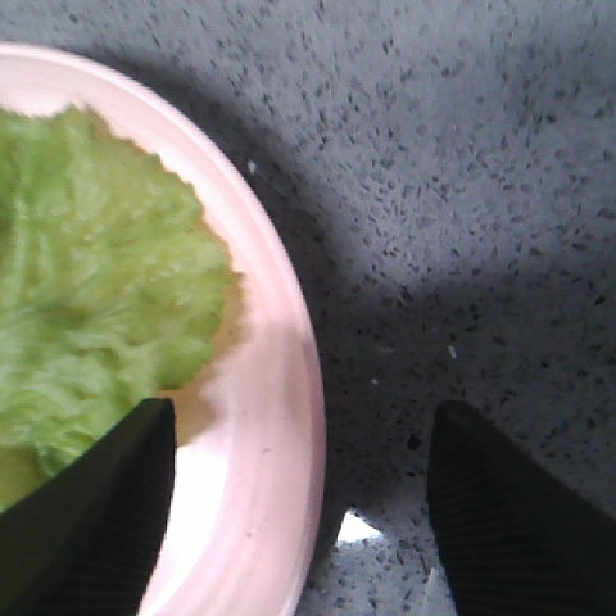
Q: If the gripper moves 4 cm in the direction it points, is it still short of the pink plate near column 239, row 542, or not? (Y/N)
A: N
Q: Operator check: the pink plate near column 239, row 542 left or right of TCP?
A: My answer: left.
